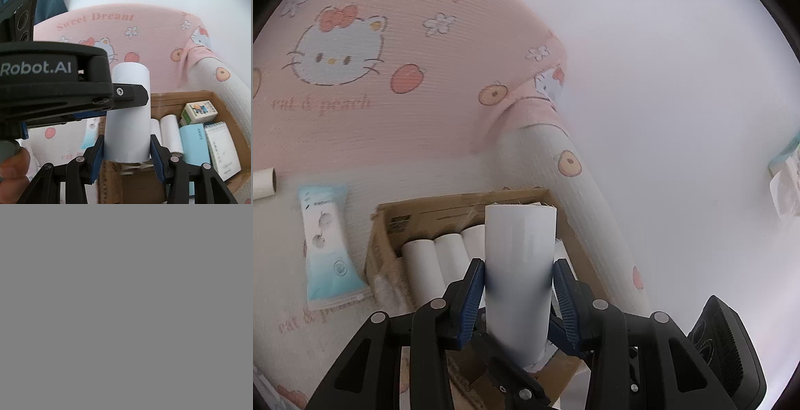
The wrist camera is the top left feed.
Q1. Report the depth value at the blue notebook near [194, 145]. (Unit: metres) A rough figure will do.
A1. about 0.19 m

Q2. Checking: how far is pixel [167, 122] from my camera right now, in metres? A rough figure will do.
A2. about 0.24 m

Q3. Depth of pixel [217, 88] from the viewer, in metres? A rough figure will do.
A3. about 0.25 m

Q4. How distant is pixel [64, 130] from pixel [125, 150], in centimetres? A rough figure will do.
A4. about 38 cm

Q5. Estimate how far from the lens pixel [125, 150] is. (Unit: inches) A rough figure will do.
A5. about 3 in

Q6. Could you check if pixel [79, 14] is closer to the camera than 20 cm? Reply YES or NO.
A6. NO

